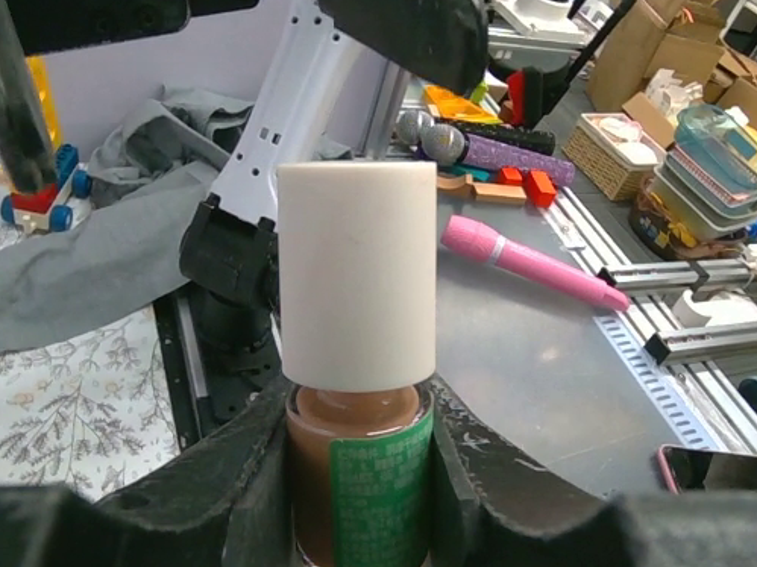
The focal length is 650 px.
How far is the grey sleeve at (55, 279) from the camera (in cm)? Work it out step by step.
Actual size: about 9.4 cm
Endpoints: (38, 237), (77, 334)
Size in the image = sqrt((77 - 38)^2 + (334 - 237)^2) = 105 px
Distance = focal length * actual size / size in the image = 650 * 9.4 / 105 = 58.2 cm
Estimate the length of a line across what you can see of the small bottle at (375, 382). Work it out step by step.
Actual size: about 1.9 cm
Endpoints: (293, 382), (422, 382)
Size in the image = 422 - 293 = 129 px
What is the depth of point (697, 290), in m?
0.844
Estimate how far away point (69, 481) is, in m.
0.486
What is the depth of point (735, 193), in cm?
225.7
